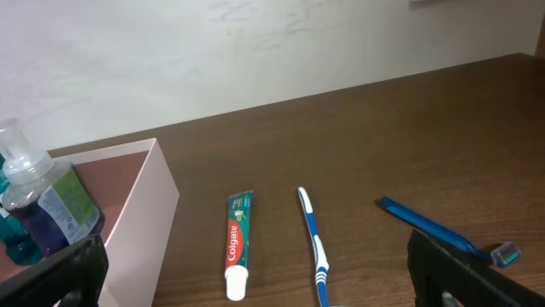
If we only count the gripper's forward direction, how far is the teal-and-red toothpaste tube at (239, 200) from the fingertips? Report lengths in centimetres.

22.3

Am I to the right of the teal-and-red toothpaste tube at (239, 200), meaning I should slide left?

yes

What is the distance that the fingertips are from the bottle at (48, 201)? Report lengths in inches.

11.7

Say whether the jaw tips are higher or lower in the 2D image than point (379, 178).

lower

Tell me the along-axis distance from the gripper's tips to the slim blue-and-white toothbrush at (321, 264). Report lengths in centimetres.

12.0

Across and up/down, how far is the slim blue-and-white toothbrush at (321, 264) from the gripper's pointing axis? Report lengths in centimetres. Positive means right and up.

6.3, -13.5

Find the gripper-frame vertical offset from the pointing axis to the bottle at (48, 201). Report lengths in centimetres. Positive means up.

-11.4

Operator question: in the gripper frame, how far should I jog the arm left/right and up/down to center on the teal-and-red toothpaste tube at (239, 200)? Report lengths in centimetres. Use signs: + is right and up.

-1.2, -14.3

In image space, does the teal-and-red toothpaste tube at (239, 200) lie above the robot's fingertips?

yes

